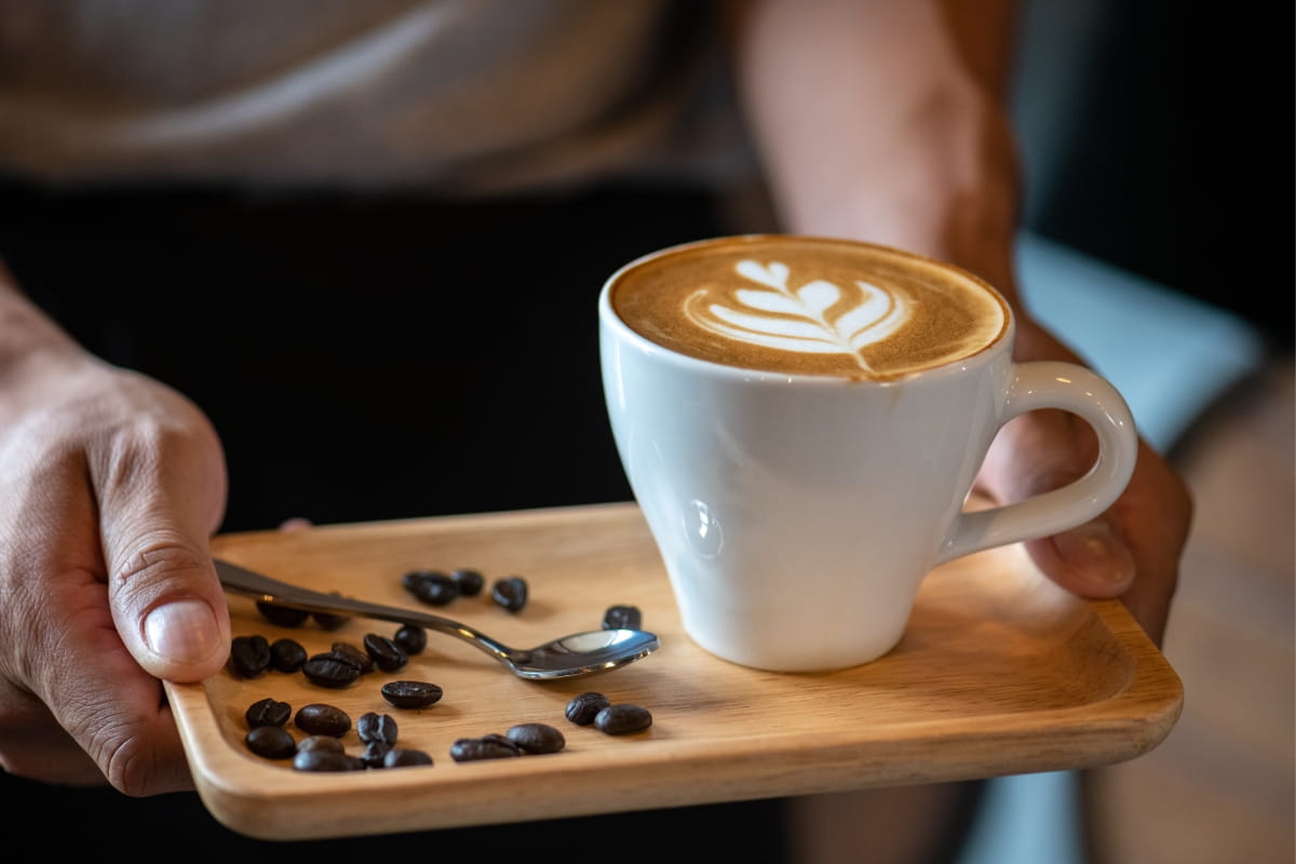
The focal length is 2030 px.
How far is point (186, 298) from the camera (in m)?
0.65
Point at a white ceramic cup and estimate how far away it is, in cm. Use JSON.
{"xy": [832, 485], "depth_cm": 44.0}
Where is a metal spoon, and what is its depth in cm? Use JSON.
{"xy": [514, 660], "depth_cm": 46.7}
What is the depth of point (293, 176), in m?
0.66
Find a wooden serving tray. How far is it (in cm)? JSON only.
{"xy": [704, 706], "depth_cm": 45.6}
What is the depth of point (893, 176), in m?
0.62
